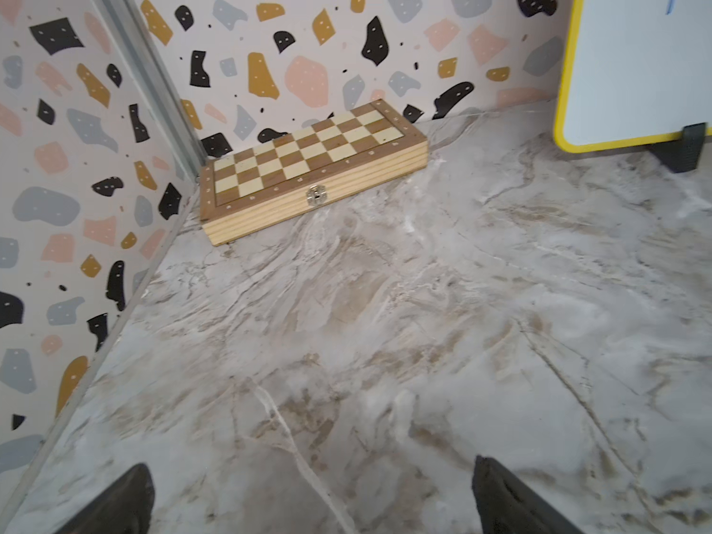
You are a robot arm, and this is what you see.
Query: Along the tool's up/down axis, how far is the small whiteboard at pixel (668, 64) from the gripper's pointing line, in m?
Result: up by 0.12 m
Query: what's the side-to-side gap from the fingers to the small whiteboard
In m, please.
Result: right by 0.26 m
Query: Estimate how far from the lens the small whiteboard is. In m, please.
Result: 0.24 m
